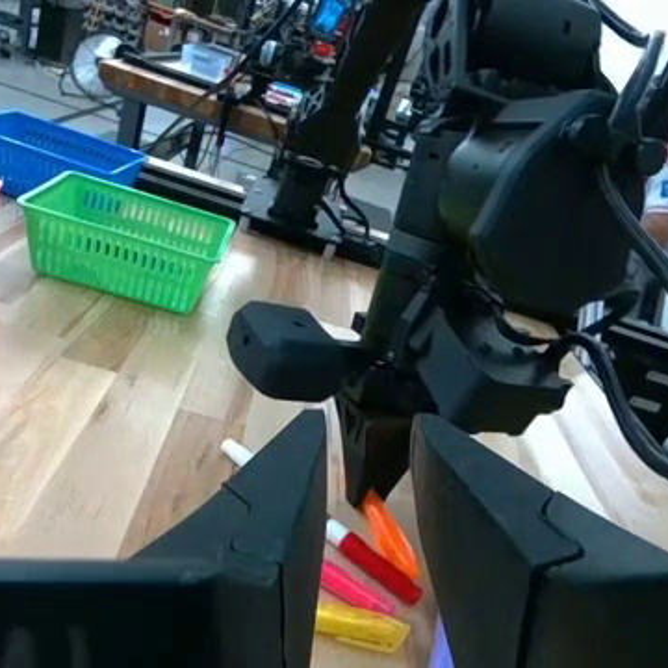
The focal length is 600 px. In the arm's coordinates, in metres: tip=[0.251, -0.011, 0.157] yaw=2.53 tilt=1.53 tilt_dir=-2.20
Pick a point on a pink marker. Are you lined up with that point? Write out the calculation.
Pink marker: at (340, 583)
Going straight down, the gripper lands: below the picture
Offset right in the picture ~ 0.046 m
Offset up in the picture ~ 0.130 m
Picture right, in the arm's axes = (cos(yaw), sin(yaw)) = (cos(2.53), sin(2.53)) = (-0.819, 0.574)
Picture up, in the arm's axes = (-sin(yaw), cos(yaw)) = (-0.574, -0.819)
Move = offset right * picture right + offset up * picture up = 0.046 * (-0.819, 0.574) + 0.130 * (-0.574, -0.819) = (-0.112, -0.080) m
Goal = tip + move = (0.251, -0.011) + (-0.112, -0.080) = (0.139, -0.091) m
Distance to move = sqrt((-0.112)**2 + (-0.080)**2) = 0.138 m
Lined up (within 0.02 m)? 0.138 >= 0.02, so no
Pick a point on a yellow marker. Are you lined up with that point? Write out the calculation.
Yellow marker: at (364, 629)
Going straight down, the gripper lands: below the picture
Offset right in the picture ~ 0.057 m
Offset up in the picture ~ 0.105 m
Picture right, in the arm's axes = (cos(yaw), sin(yaw)) = (cos(2.53), sin(2.53)) = (-0.819, 0.574)
Picture up, in the arm's axes = (-sin(yaw), cos(yaw)) = (-0.574, -0.819)
Move = offset right * picture right + offset up * picture up = 0.057 * (-0.819, 0.574) + 0.105 * (-0.574, -0.819) = (-0.107, -0.053) m
Goal = tip + move = (0.251, -0.011) + (-0.107, -0.053) = (0.144, -0.064) m
Distance to move = sqrt((-0.107)**2 + (-0.053)**2) = 0.119 m
Lined up (within 0.02 m)? 0.119 >= 0.02, so no
